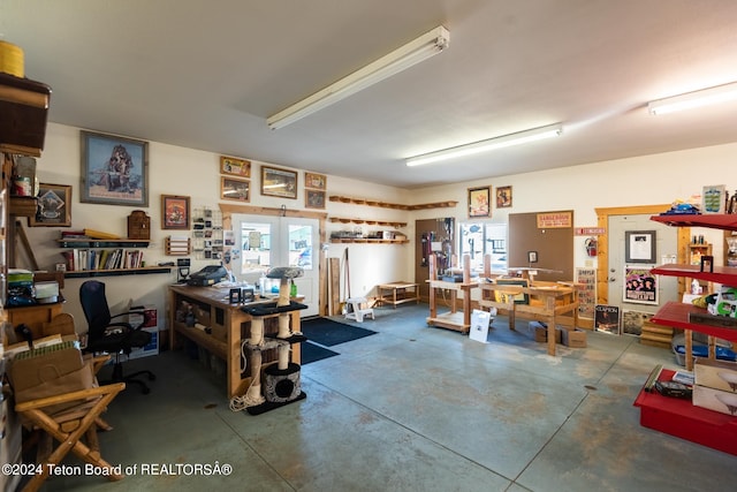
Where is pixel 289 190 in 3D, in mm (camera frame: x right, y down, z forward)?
(-1503, -1053, 6180)

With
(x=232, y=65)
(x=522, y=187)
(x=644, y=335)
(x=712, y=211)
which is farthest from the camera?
(x=522, y=187)

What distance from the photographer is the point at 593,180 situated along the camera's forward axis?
5777 mm

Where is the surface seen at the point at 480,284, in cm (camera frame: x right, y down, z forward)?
(179, 60, 516)

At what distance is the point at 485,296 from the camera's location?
5867 millimetres

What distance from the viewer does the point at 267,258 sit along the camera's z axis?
5848 mm

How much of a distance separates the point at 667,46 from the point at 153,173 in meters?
5.74

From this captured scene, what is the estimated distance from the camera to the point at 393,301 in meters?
7.59

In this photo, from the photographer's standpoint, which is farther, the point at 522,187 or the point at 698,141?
the point at 522,187

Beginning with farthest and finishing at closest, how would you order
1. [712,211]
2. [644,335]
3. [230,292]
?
[644,335] → [230,292] → [712,211]

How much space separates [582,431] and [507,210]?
4.90 metres

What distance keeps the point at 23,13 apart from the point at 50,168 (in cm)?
254

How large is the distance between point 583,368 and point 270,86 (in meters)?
4.72

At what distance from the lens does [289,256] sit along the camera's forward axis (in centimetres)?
616

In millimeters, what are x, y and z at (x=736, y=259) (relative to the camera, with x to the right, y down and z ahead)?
(5135, 193, 4527)

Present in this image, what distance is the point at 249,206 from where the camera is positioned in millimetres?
5582

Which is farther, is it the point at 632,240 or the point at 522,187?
the point at 522,187

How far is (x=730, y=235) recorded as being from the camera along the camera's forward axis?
4.60 metres

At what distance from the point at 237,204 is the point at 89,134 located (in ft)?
6.65

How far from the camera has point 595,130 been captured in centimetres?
412

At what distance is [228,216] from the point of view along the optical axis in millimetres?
5332

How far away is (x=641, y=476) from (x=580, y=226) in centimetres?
473

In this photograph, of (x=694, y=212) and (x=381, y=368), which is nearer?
(x=694, y=212)
